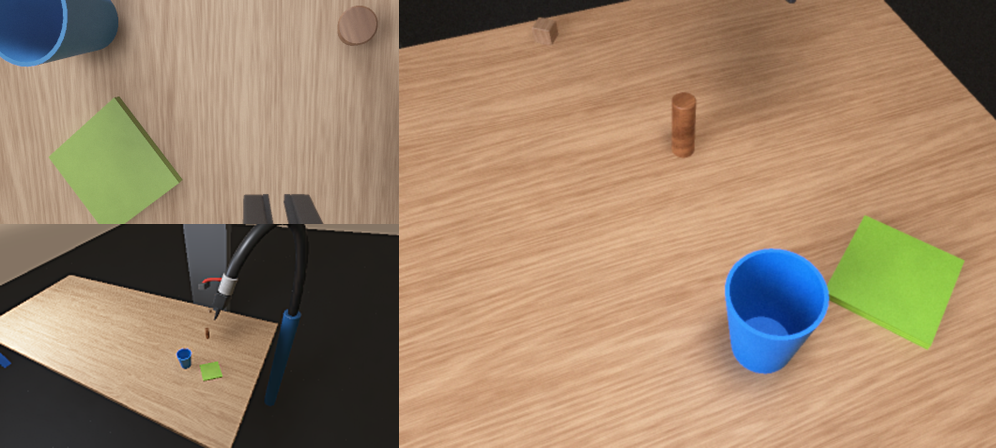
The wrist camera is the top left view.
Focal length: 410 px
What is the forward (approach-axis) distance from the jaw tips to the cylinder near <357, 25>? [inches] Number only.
4.2
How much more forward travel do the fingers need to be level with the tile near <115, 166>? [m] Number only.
0.181
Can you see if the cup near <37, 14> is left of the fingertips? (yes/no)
Yes
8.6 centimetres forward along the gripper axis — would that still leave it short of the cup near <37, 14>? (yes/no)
Yes
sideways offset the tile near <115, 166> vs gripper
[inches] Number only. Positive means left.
4.5
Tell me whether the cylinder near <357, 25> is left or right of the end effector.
right
